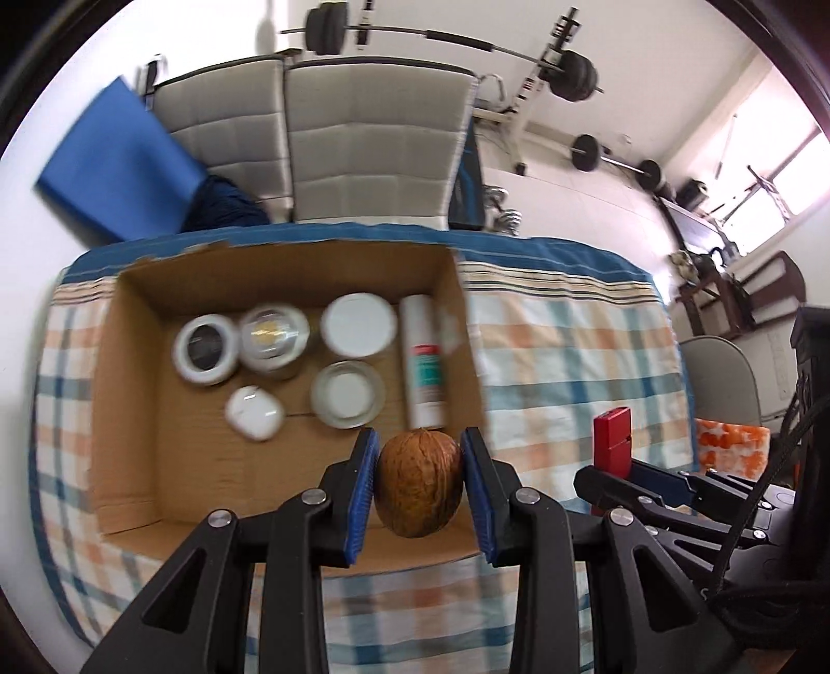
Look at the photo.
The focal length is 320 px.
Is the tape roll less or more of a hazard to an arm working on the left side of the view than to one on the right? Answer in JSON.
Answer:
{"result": "more"}
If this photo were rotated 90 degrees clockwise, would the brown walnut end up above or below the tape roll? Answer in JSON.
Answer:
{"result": "below"}
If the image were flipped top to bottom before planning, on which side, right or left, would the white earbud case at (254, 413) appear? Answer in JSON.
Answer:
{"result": "left"}
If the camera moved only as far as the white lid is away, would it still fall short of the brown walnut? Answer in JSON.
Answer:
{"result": "no"}
